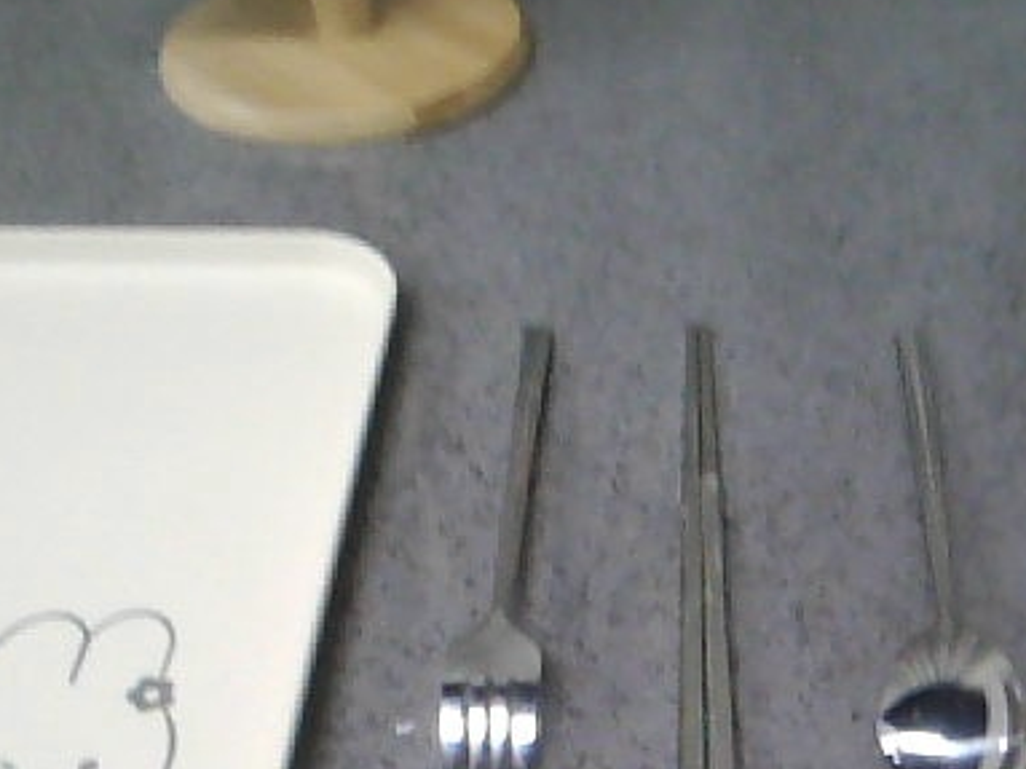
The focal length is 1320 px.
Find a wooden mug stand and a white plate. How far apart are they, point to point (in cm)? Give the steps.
Wooden mug stand: at (317, 49), depth ≈ 52.5 cm
White plate: at (84, 438), depth ≈ 39.4 cm
Difference in the image plane ≈ 17.0 cm
Depth difference = 52.5 − 39.4 = 13.1 cm
Distance = √(difference in the image plane² + depth difference²) = √(17.0² + 13.1²) = 21.5 cm
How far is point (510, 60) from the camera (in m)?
0.53
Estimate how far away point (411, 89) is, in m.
0.51
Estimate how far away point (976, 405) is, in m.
0.41
